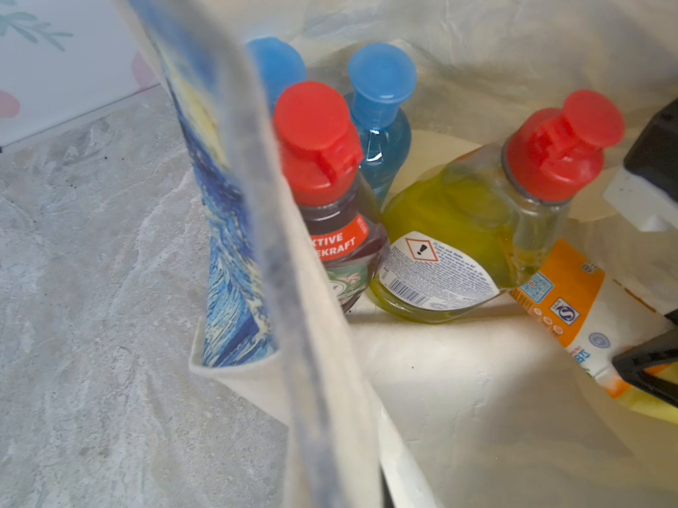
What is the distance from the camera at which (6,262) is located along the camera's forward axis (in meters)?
0.275

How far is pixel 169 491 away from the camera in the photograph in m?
0.239

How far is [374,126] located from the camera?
167 millimetres

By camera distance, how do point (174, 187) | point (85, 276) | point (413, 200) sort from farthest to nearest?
point (174, 187), point (85, 276), point (413, 200)

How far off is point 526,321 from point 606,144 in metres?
0.205

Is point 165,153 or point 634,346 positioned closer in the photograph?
point 634,346

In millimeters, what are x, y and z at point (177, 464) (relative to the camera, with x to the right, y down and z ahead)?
(-112, 137, 244)

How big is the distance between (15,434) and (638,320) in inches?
16.45

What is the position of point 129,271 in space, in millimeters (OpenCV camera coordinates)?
(-166, 13, 280)

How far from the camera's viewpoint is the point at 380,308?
0.271m

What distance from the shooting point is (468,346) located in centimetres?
27.1

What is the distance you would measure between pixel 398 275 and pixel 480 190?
6.6 cm

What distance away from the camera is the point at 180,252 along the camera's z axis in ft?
0.944

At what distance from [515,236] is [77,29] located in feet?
1.181

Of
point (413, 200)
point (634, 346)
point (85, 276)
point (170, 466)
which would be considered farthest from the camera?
point (85, 276)

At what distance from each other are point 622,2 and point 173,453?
349mm

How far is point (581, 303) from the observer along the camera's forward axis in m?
0.225

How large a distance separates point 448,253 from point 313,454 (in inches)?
4.84

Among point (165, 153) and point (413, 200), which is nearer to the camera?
point (413, 200)

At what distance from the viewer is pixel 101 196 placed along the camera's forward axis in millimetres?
297

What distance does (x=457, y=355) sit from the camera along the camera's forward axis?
26.9 cm

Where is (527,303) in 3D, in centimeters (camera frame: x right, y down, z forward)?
(13.6, 3.3, 24.3)
